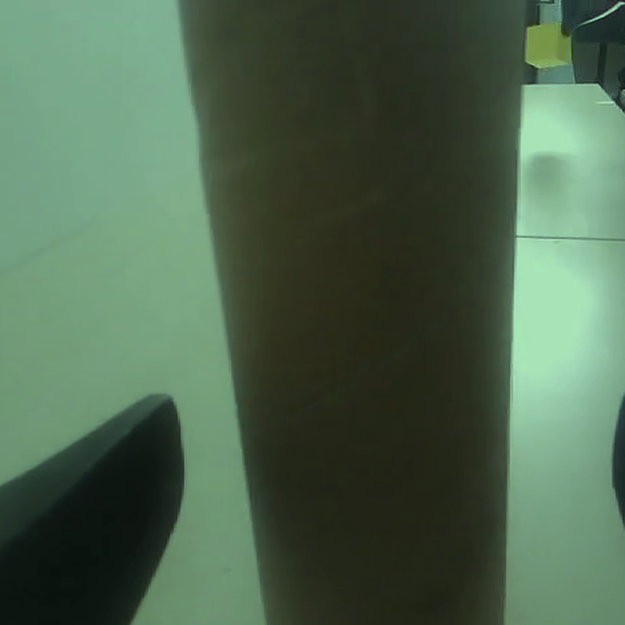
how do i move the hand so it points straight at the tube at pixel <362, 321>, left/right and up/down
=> 0.2 inches to the left; 1.5 inches up
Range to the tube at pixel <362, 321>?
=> 3.3 inches
